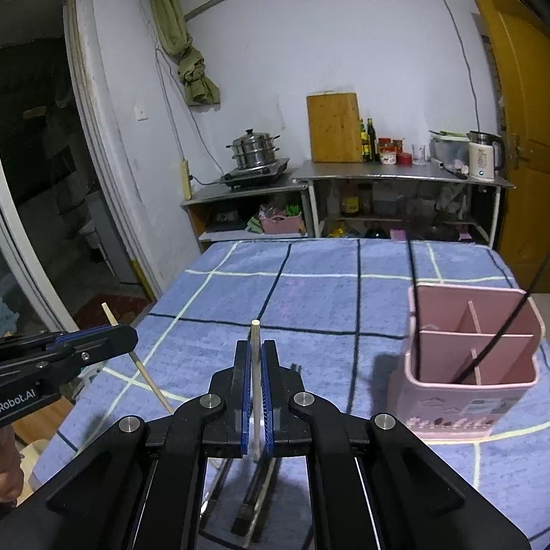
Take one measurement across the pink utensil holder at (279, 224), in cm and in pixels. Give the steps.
Real size: about 20.2 cm
Opposite edges: (261, 225), (299, 223)
Size in pixels = sqrt((299 - 261)^2 + (225 - 223)^2) = 38 px
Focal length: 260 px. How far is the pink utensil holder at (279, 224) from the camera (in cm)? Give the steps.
Distance = focal length * real size / size in pixels = 260 * 20.2 / 38 = 138.2 cm
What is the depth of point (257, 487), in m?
0.210
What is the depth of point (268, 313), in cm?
44.0
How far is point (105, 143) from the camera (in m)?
0.983
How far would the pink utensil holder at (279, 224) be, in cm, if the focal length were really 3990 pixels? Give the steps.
Distance = focal length * real size / size in pixels = 3990 * 20.2 / 38 = 2121.0 cm
